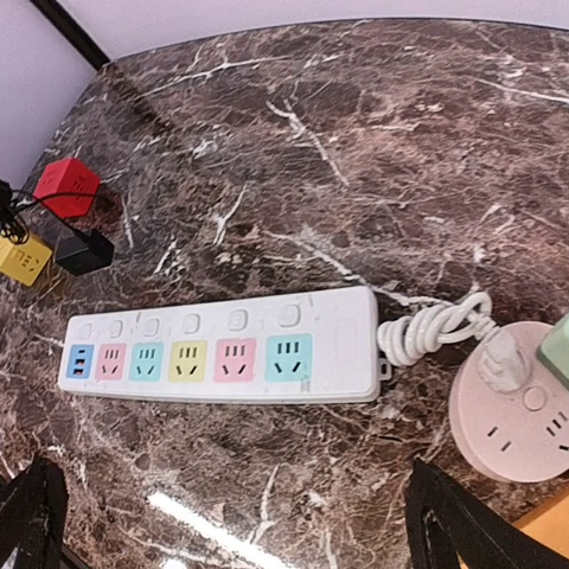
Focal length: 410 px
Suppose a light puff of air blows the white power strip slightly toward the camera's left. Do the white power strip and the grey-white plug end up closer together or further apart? further apart
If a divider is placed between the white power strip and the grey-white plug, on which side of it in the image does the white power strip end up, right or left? left
